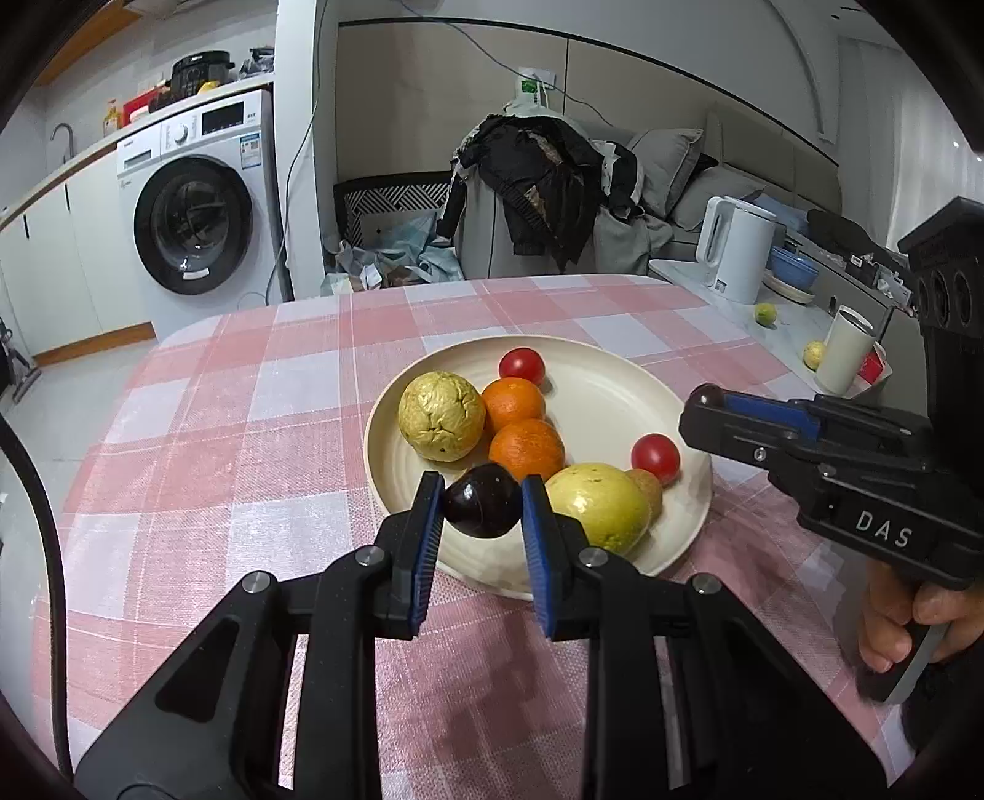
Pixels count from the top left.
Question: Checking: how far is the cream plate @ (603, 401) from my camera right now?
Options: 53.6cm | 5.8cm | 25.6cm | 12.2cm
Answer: 25.6cm

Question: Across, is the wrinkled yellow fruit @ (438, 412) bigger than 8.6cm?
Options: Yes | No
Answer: No

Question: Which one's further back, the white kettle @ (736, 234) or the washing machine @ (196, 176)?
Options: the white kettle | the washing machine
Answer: the washing machine

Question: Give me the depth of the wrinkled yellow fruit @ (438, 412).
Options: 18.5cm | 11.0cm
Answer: 18.5cm

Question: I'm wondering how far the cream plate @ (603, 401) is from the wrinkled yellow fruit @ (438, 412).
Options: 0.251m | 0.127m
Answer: 0.127m

